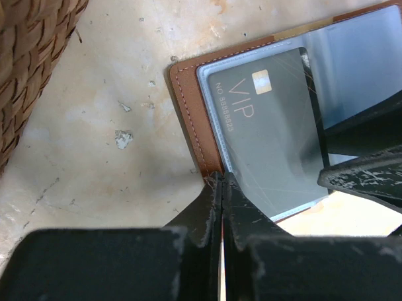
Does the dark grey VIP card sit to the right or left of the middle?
right

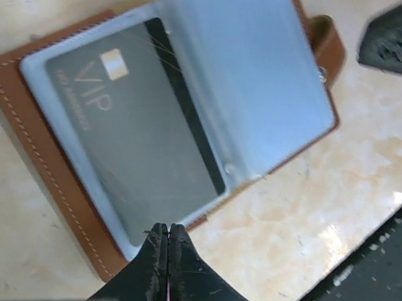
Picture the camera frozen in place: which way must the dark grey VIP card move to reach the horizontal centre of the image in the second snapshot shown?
right

